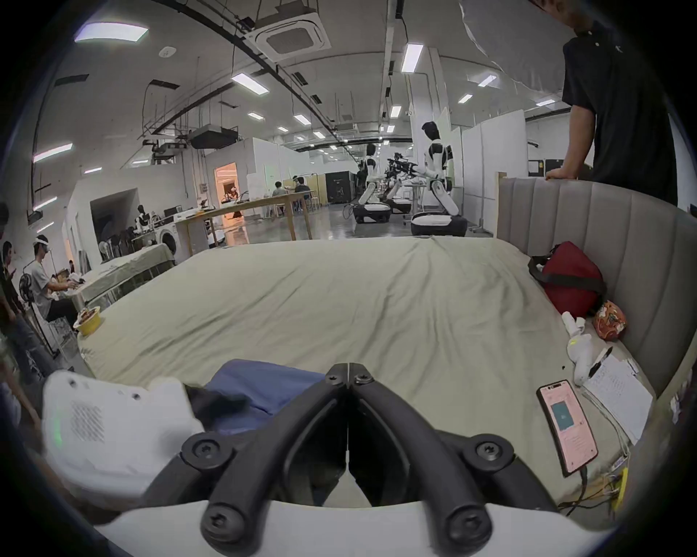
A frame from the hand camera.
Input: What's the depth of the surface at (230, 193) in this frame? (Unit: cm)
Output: 650.8
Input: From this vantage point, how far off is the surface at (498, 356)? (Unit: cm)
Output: 29.0
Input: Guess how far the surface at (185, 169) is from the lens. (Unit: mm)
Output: 5363
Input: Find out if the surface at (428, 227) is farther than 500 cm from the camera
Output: Nope.
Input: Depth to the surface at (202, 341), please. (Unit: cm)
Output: 39.3
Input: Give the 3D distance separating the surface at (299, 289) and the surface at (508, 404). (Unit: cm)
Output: 57.3
